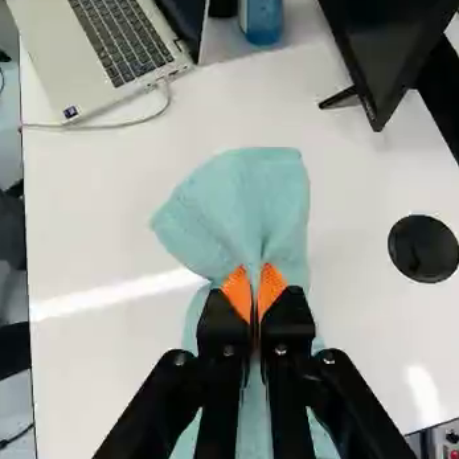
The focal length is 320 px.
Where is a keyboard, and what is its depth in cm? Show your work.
Pixel: (126, 41)
Opposite edges: (88, 36), (140, 8)
Size in pixels = √((140 − 88)² + (36 − 8)²) = 59 px
Actual size ≈ 9.9 cm
Depth = focal length × actual size / size in pixels = 320 × 9.9 / 59 = 53.7 cm
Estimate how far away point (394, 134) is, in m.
0.46
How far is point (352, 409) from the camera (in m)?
0.10
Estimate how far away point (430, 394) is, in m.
0.35
